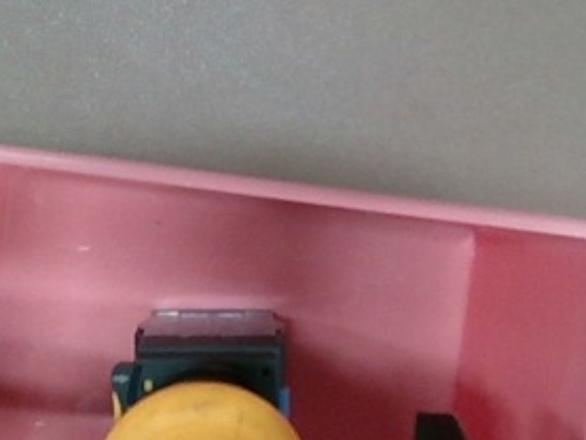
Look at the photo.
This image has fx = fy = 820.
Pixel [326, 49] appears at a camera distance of 21.8 cm.
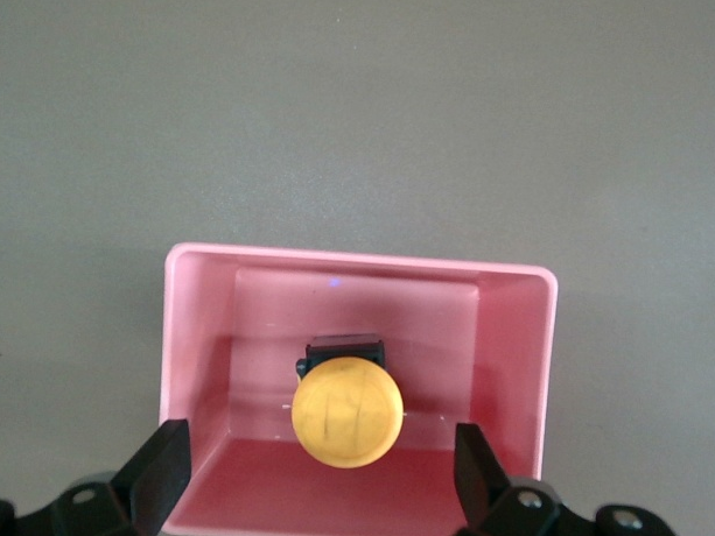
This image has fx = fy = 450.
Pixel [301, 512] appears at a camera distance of 18.2 cm.
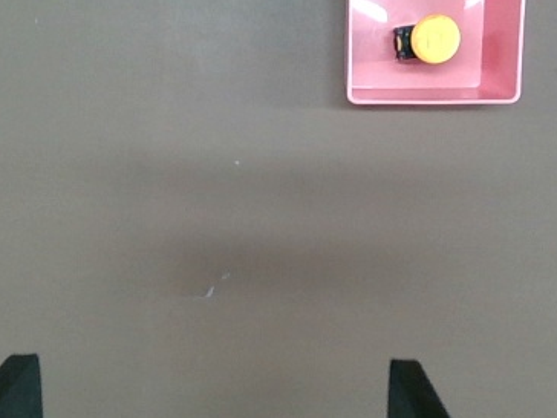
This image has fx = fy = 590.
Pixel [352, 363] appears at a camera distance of 62.3 cm.
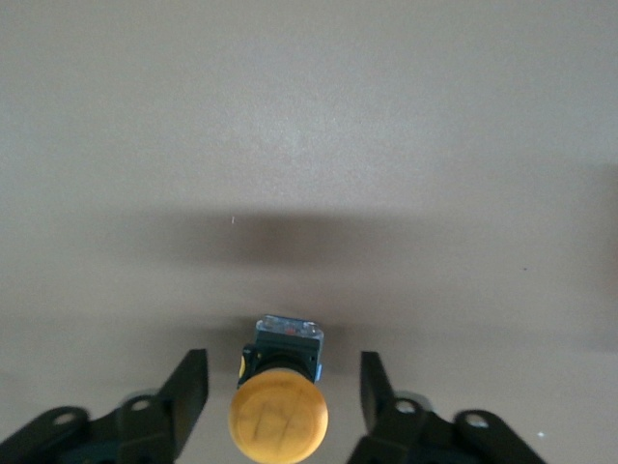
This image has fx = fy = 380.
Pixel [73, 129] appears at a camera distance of 20.3 cm.
